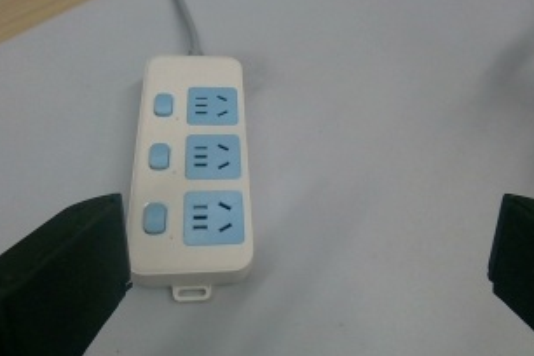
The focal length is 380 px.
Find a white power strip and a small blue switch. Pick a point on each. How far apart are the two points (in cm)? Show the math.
White power strip: pixel (191, 231), depth ~ 21.8 cm
Small blue switch: pixel (154, 212), depth ~ 21.9 cm
Gap across the image ~ 2.4 cm
Depth gap = 21.9 - 21.8 = 0.1 cm
Straight-line distance = sqrt(gap across the image**2 + depth gap**2) = sqrt(2.4**2 + 0.1**2) = 2.4 cm
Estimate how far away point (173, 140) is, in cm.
24.6
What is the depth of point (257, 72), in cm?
32.5
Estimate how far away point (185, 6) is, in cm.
35.1
